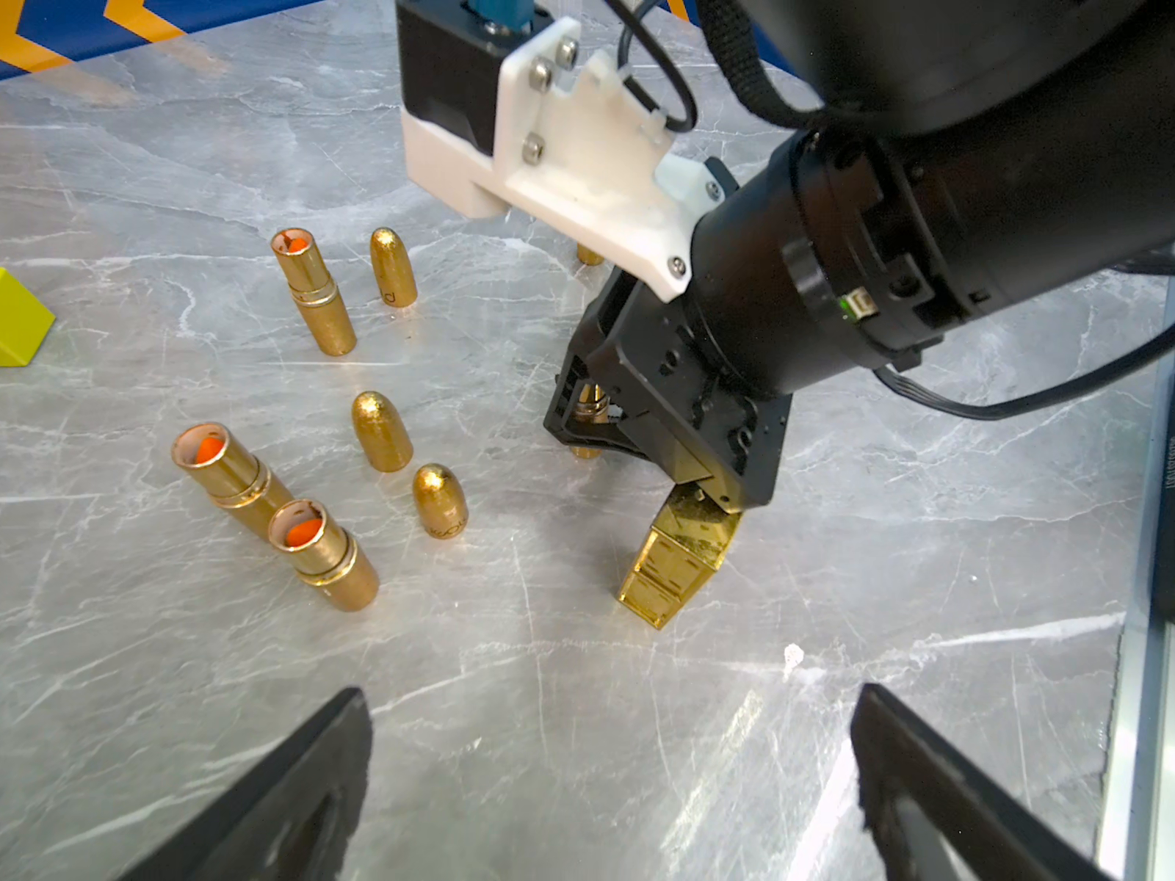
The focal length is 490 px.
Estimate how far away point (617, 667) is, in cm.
19.6
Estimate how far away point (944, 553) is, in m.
0.243
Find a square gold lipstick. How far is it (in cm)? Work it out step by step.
Pixel: (677, 557)
Edge pixels: (645, 539), (710, 578)
Size in pixels = sqrt((710 - 645)**2 + (578 - 539)**2) = 76 px
Physical size ~ 2.3 cm
Depth = focal length * physical size / size in pixels = 490 * 2.3 / 76 = 14.8 cm
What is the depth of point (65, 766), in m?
0.158
